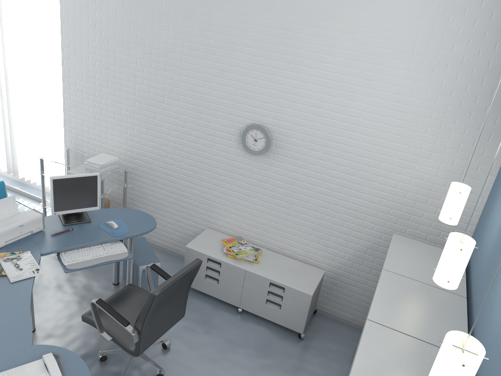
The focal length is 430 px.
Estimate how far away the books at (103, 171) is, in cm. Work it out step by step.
Opposite edges: (84, 166), (118, 166)
Actual span ~ 34.3 cm
Apparent span = 118 - 84 = 34 px
Depth = focal length * actual span / apparent span = 430 * 34.3 / 34 = 433.8 cm
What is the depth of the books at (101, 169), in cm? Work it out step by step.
Opposite edges: (84, 167), (118, 166)
Actual span ~ 34.0 cm
Apparent span = sqrt((118 - 84)**2 + (167 - 166)**2) = 34 px
Depth = focal length * actual span / apparent span = 430 * 34.0 / 34 = 430.0 cm
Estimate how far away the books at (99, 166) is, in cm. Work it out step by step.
Opposite edges: (84, 165), (117, 165)
Actual span ~ 33.8 cm
Apparent span = 117 - 84 = 33 px
Depth = focal length * actual span / apparent span = 430 * 33.8 / 33 = 440.4 cm
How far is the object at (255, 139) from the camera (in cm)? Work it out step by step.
Opposite edges: (255, 123), (255, 155)
Actual span ~ 28.0 cm
Apparent span = 155 - 123 = 32 px
Depth = focal length * actual span / apparent span = 430 * 28.0 / 32 = 376.2 cm
